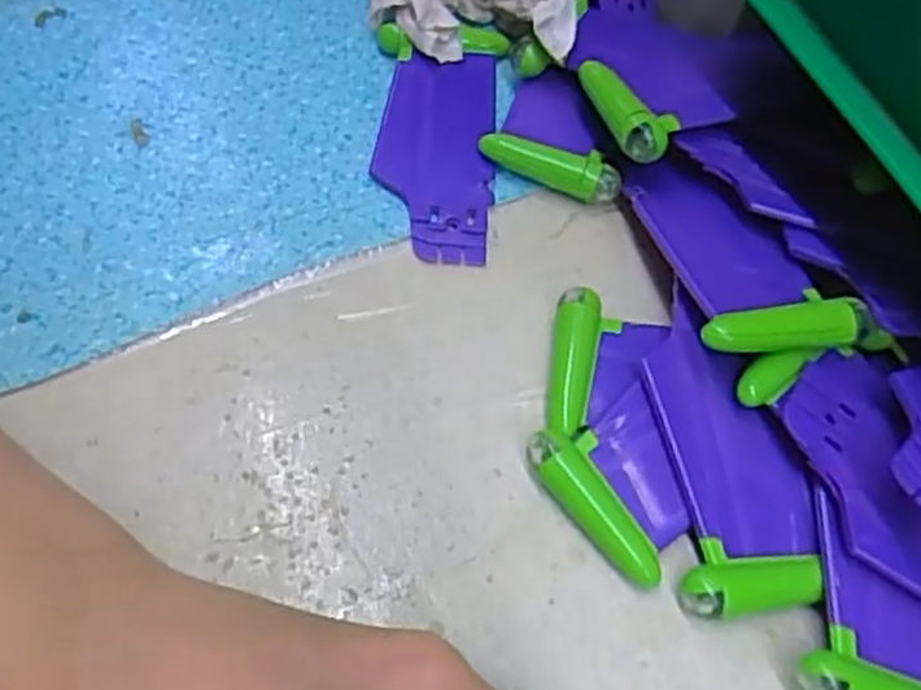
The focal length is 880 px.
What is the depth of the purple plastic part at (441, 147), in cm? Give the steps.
Endpoints: (432, 60), (424, 261)
Physical size: about 6.5 cm
Size in the image = sqrt((432 - 424)^2 + (261 - 60)^2) = 201 px
Distance = focal length * physical size / size in the image = 880 * 6.5 / 201 = 28.5 cm
